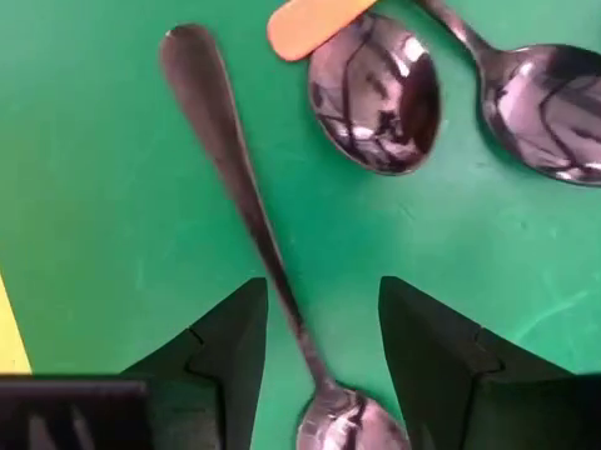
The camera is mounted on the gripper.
> Tell me how far into the scene the spot at pixel (530, 324) sits, measured from the camera. Report lengths in inches. Answer in JSON.
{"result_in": 6.0}
> How far off is the spot at pixel (65, 30) from whoever took this picture, in inches? Answer in JSON.
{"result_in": 5.5}
> quick check: the spot at pixel (546, 316) or the spot at pixel (193, 426) closer to cam? Answer in JSON.
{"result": "spot at pixel (193, 426)"}
> How far apart, point to point, are the spot at pixel (546, 316) and the spot at pixel (521, 254), in inches? Answer in JSON.
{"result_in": 1.0}
> depth from camera for the spot at pixel (521, 254)
Report lengths in inches. Answer in JSON.
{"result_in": 5.8}
> Camera distance of the spot at pixel (304, 351), in inches? Answer in JSON.
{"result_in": 6.1}
> What's the camera's distance to the spot at pixel (170, 120), in inches? Answer in JSON.
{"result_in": 5.6}
